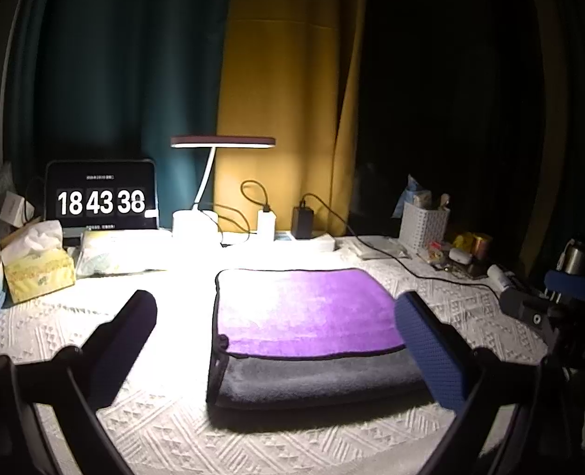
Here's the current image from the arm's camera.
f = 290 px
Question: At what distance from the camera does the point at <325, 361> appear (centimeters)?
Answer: approx. 32 centimeters

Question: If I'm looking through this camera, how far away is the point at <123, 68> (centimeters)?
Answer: approx. 47 centimeters

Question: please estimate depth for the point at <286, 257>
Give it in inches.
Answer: approx. 24 inches

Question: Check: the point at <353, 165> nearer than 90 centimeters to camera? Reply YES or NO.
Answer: YES

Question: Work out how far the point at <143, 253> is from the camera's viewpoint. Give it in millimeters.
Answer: approx. 436 millimeters

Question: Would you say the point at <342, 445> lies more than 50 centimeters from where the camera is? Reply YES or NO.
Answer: NO

